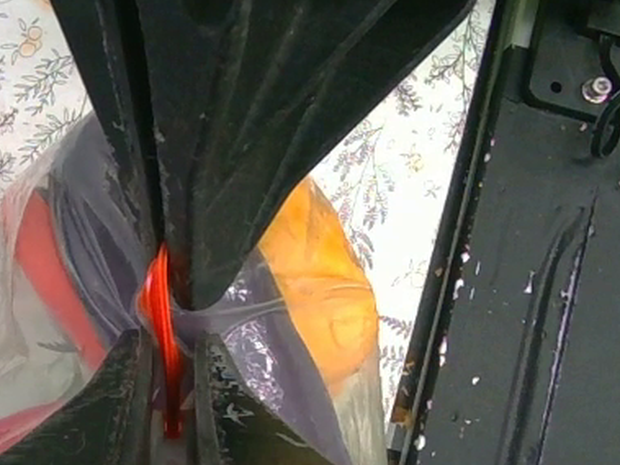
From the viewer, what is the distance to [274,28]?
4.12 inches

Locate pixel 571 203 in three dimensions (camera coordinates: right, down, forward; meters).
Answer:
(0.138, -0.015, 0.409)

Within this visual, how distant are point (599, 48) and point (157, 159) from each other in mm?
364

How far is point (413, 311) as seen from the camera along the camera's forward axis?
0.387 meters

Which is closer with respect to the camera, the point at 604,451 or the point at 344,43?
the point at 344,43

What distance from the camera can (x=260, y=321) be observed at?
0.546 ft

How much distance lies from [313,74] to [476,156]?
30.9cm

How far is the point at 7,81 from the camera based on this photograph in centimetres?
37.2

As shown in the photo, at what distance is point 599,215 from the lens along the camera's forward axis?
409mm

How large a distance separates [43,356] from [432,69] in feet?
1.017

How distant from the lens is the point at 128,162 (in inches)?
4.48

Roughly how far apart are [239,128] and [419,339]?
294 millimetres

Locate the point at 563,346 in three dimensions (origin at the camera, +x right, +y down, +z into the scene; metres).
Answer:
(0.130, 0.060, 0.395)

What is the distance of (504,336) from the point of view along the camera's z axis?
0.391 m

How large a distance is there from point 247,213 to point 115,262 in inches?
1.48

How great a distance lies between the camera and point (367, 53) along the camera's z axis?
128 mm

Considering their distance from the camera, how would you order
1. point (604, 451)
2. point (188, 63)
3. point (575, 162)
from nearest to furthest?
point (188, 63) < point (604, 451) < point (575, 162)

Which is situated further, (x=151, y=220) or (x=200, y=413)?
(x=151, y=220)

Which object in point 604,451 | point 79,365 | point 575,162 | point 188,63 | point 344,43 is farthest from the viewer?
point 575,162

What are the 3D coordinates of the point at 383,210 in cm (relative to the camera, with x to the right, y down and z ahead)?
(3.8, -1.2, 39.4)

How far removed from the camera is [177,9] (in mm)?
81

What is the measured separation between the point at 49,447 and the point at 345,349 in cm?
12.5

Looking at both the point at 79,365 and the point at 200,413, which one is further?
the point at 79,365
